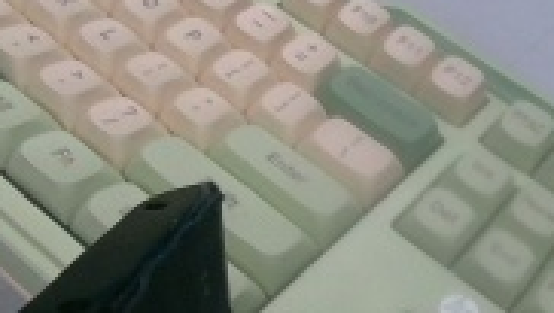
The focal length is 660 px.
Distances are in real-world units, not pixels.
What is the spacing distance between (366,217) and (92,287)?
11.1 centimetres

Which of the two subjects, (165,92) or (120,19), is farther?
(120,19)

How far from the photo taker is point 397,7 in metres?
0.240

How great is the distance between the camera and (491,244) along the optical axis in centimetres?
16.5

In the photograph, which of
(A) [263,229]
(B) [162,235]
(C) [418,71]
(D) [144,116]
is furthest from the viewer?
(C) [418,71]

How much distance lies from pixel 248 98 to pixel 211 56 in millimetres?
20

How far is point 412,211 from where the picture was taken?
0.565ft

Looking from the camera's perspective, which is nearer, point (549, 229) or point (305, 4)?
point (549, 229)

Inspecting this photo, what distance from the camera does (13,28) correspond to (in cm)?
20.2

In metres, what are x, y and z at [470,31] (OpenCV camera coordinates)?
(0.088, -0.058, 0.297)

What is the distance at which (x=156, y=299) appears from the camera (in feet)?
0.255

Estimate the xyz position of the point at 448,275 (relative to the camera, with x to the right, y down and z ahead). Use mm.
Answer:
(44, 31, 165)

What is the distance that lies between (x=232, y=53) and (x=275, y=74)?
14 millimetres

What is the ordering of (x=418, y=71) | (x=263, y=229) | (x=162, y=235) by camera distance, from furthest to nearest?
1. (x=418, y=71)
2. (x=263, y=229)
3. (x=162, y=235)

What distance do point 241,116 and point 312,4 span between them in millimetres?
54

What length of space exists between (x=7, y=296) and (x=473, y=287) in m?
0.116

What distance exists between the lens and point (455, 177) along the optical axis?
0.179 metres

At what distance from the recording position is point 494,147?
19.5 cm

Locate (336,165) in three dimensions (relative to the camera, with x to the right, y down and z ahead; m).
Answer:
(0.017, 0.003, 0.181)

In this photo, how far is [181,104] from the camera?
0.189 m

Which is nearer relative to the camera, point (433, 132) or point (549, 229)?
point (549, 229)

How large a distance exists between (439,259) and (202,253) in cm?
9.3

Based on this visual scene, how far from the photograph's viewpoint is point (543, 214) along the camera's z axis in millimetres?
171
